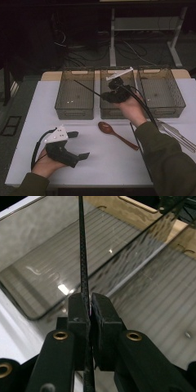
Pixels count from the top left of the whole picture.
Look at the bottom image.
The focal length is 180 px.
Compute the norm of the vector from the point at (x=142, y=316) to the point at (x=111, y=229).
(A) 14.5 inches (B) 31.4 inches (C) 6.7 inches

(C)

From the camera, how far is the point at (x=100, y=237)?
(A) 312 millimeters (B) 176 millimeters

(A)

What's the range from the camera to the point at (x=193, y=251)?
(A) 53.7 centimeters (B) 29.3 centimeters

(B)

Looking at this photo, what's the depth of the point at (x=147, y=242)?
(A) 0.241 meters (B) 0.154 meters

(A)

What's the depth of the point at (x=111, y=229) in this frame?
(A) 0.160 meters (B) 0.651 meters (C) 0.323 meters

(C)

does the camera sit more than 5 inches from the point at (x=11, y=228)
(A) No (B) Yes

(B)

